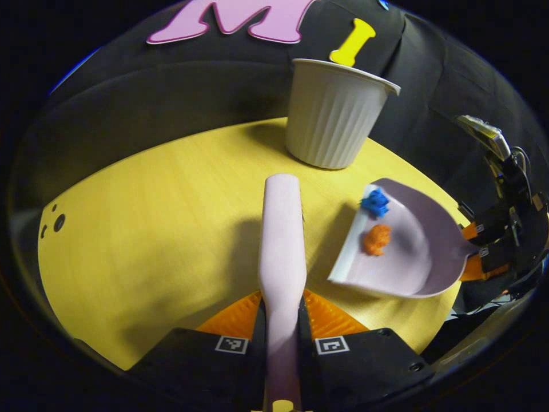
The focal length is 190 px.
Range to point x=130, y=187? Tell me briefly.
226 mm.
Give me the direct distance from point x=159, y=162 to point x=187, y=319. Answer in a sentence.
I'd say 283 mm.
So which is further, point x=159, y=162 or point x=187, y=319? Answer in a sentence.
Point x=159, y=162 is farther.
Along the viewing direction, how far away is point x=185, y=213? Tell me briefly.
218 mm.
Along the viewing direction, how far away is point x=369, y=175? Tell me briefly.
Roughly 339 mm.
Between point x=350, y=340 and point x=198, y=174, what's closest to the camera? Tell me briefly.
Point x=350, y=340.
